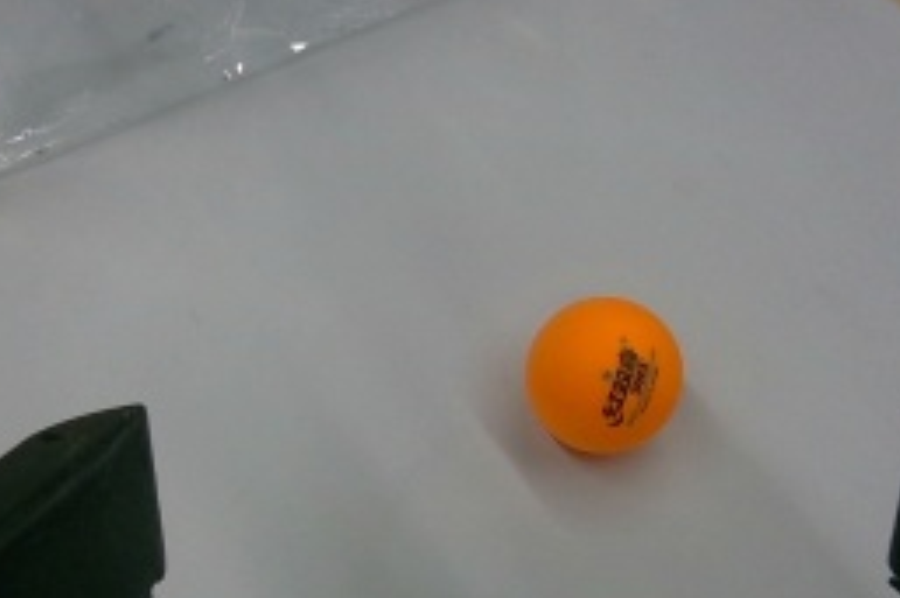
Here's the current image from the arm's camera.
the orange ball_width: 3.7 cm.
